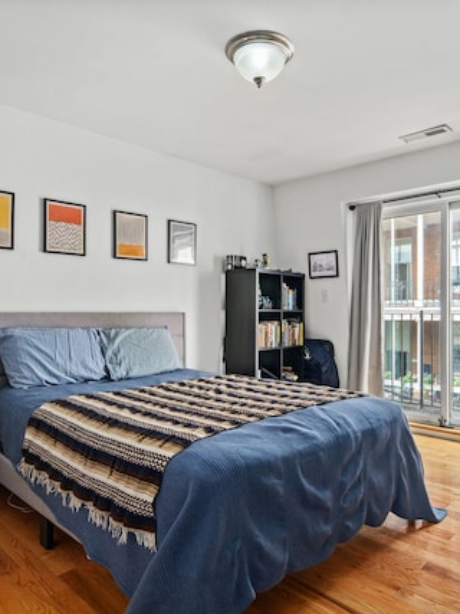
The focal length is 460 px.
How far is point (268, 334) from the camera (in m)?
4.531
